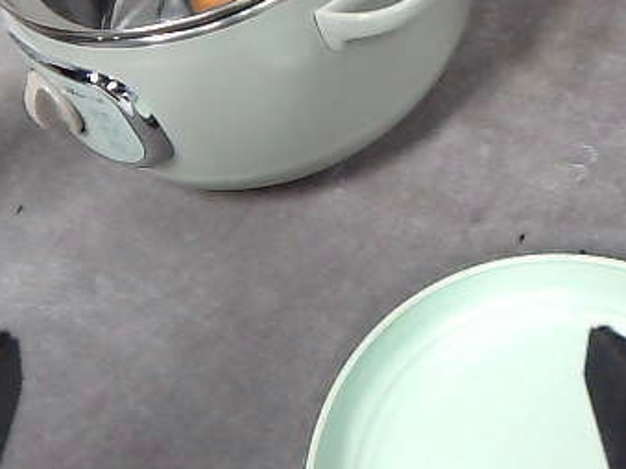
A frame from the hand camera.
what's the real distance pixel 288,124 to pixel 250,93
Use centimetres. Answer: 2.9 cm
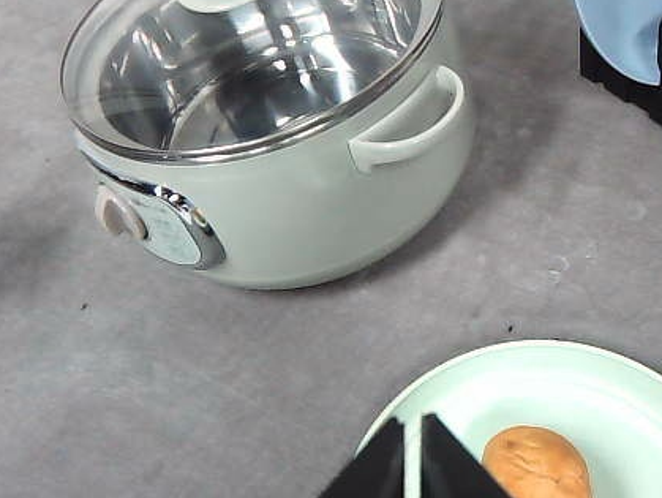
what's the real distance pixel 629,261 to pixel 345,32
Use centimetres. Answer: 26.2 cm
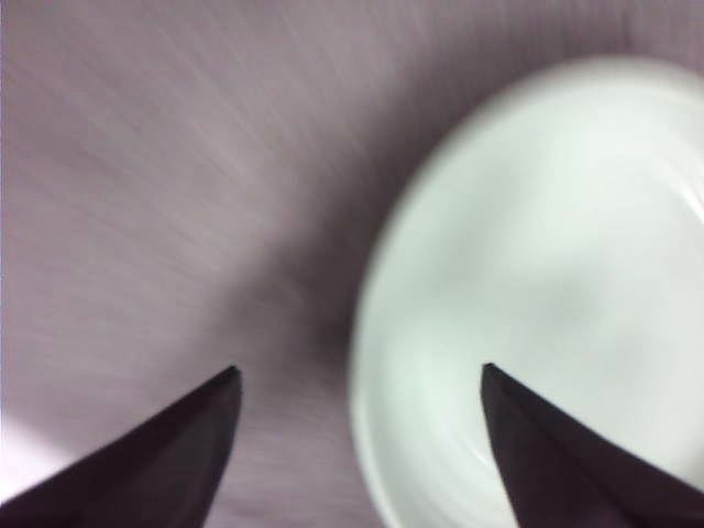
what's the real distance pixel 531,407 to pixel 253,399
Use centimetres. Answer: 11.4 cm
